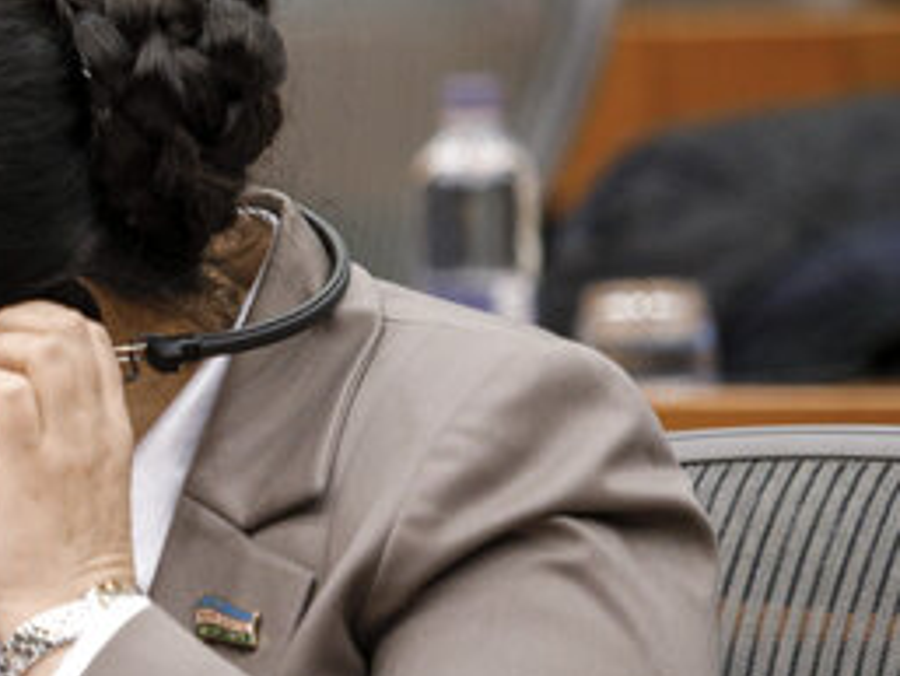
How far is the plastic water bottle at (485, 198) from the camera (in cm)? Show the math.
Edge pixels: (477, 73), (477, 309)
Real size ≈ 10.8 cm
Size in pixels = 309 - 73 = 236 px
Focal length ≈ 14820 px
Depth = focal length · real size / size in pixels = 14820 · 10.8 / 236 = 678.2 cm
